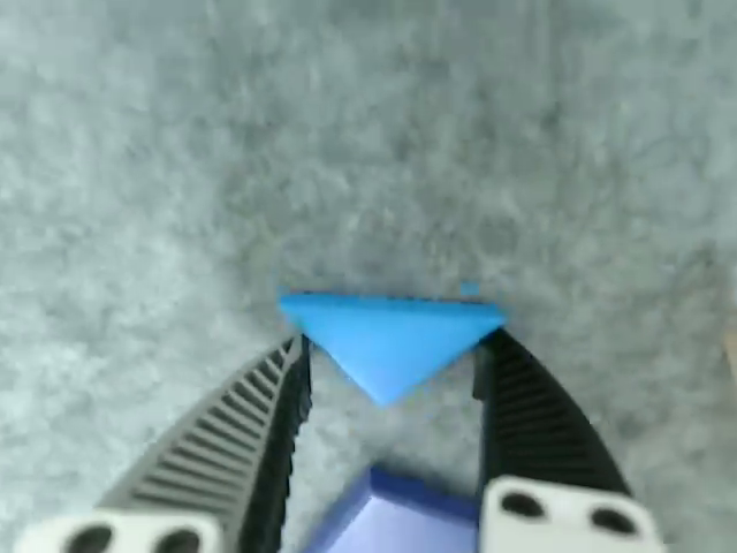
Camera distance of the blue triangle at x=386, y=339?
Approx. 12 centimetres

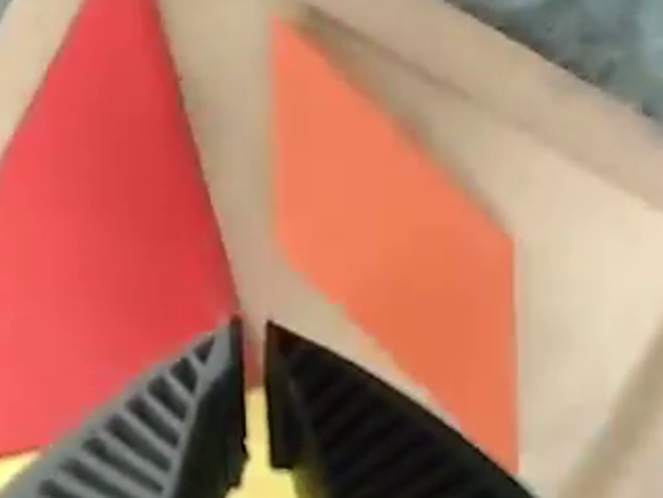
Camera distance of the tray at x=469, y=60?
Approx. 12 centimetres

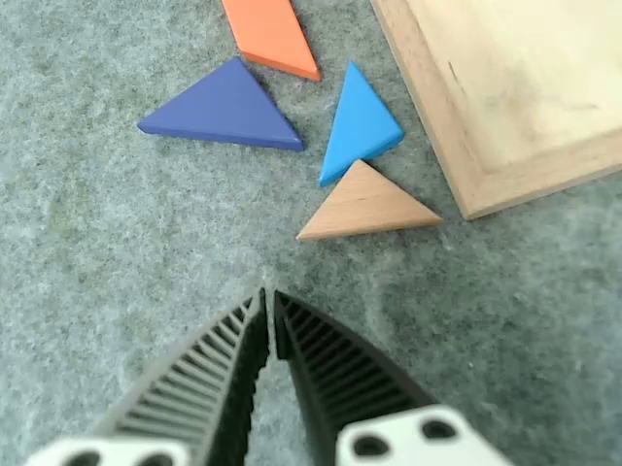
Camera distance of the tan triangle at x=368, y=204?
Approx. 14 centimetres

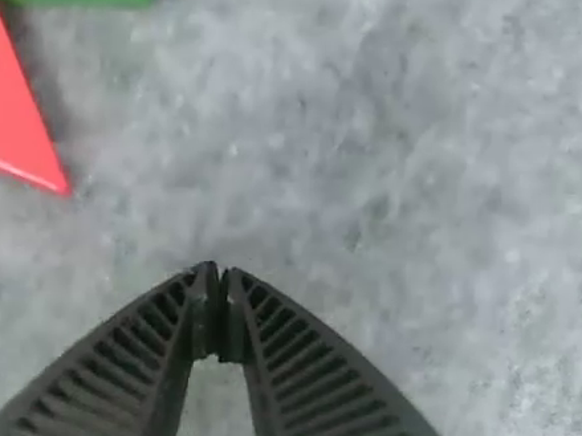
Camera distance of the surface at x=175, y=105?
Approx. 14 centimetres

